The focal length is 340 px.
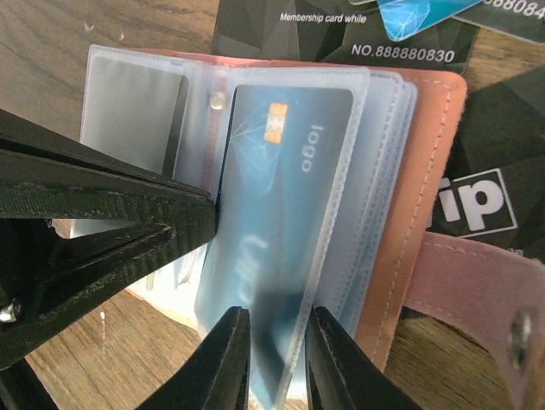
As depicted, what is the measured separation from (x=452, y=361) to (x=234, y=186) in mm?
79

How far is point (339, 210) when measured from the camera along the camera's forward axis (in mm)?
85

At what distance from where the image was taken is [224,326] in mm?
78

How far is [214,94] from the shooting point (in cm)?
11.7

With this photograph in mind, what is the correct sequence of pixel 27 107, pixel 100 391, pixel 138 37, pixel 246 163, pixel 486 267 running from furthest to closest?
1. pixel 27 107
2. pixel 100 391
3. pixel 138 37
4. pixel 246 163
5. pixel 486 267

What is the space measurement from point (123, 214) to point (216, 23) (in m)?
0.077

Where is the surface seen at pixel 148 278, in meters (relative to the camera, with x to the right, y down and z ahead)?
(-0.051, 0.030, 0.136)

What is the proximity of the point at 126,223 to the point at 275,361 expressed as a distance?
76 millimetres

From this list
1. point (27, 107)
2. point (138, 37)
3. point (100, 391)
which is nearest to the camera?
point (138, 37)

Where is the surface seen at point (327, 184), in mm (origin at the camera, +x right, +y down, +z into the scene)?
(13, -5, 82)

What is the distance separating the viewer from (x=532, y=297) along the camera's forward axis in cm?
6.5

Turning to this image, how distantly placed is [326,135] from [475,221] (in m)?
0.043

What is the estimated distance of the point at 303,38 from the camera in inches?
4.14

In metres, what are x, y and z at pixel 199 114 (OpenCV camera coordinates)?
(-0.026, -0.032, 0.118)

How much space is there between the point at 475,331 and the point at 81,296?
0.111 metres

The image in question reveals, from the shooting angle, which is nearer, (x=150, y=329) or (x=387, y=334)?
(x=387, y=334)

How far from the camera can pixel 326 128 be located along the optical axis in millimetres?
82

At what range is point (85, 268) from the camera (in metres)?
0.111

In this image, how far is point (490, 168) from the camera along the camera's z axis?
8.2 centimetres

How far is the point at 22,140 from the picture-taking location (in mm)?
96

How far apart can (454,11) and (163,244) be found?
104 millimetres

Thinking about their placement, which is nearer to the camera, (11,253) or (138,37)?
(11,253)

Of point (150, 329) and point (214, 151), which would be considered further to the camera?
point (150, 329)
